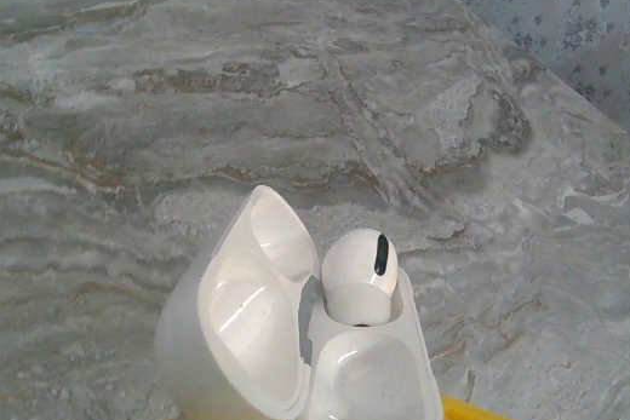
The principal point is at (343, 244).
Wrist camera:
What is the camera-relative position of the earbud, in m, with the axes x right, y down, z forward? Answer: [0.003, 0.004, 0.080]
pos of the lid relative to cam, x right, y down, z forward, in m Answer: [-0.015, 0.014, 0.059]
